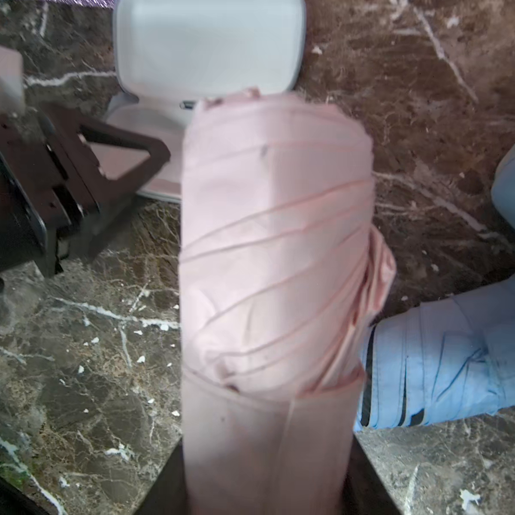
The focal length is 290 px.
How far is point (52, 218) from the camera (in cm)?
15.4
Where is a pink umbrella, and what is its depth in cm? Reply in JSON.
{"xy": [286, 260], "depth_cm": 5.7}
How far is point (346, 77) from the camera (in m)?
0.237
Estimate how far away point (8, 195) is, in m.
0.164
